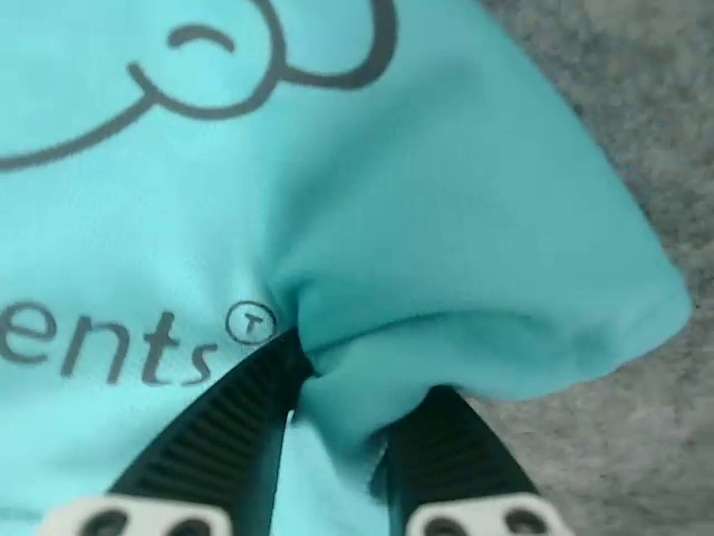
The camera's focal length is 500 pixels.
Input: The point at 681,401 — depth? (in cm)
Output: 12.6 centimetres from the camera.
Input: Depth reading at the point at 38,463? (in cm)
Output: It's about 13.9 centimetres away.
Input: Give me the depth of the point at 572,507. (in cm)
Output: 14.8 centimetres, roughly.
Input: What's the range from the camera to the point at 570,124? (in cm)
Output: Close to 9.1 centimetres.
Input: When you look at this picture and think about how far things are from the camera, which would you say is nearer, the point at 658,434 or the point at 464,438?
Output: The closer one is the point at 464,438.
